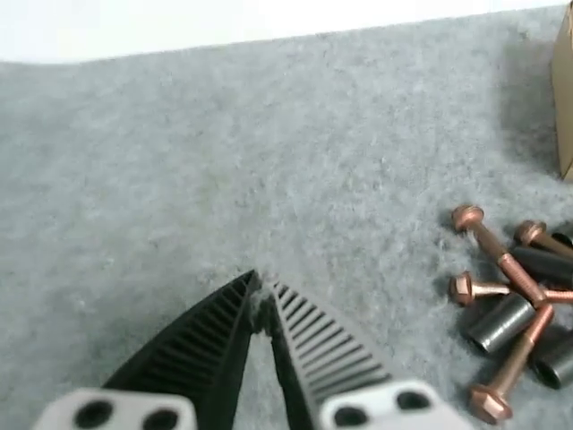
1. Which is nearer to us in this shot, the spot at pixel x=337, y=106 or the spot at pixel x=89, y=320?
the spot at pixel x=89, y=320
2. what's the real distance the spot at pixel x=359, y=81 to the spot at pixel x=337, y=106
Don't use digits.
four centimetres
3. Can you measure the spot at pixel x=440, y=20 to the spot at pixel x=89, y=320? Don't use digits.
forty-four centimetres
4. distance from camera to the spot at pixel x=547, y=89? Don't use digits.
thirty-four centimetres
